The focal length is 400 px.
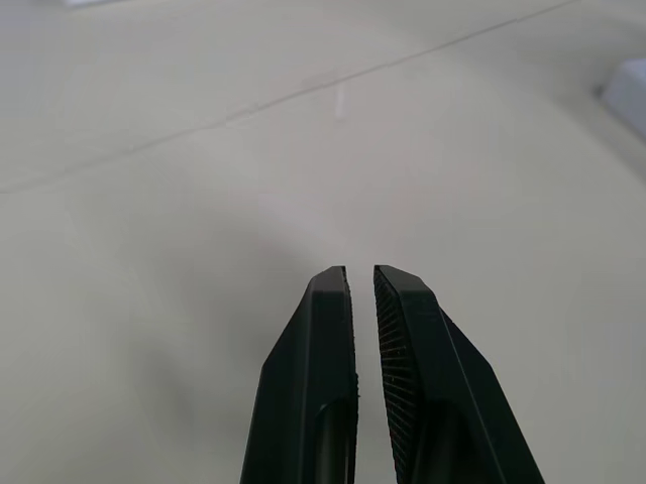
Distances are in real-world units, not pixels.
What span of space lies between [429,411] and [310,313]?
25mm

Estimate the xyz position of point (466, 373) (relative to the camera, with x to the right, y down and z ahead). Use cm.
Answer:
(2.2, 2.0, 6.2)

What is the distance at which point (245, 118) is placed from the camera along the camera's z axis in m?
0.25

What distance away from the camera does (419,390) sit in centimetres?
5.9

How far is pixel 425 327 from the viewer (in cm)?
6.7

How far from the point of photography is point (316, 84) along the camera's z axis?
10.70 inches

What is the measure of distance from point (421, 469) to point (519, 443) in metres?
0.02

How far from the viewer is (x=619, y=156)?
0.24 m

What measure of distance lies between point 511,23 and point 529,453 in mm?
376

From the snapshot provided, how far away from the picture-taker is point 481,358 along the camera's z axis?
0.07 metres

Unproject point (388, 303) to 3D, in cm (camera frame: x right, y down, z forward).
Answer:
(1.3, 1.2, 7.9)

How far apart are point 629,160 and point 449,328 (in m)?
0.24

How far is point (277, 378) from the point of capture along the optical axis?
6.2 cm

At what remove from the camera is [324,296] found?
0.247 ft

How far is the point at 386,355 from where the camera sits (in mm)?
79

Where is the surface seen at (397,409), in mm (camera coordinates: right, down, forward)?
(13, 29, 70)

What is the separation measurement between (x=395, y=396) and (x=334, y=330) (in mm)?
17
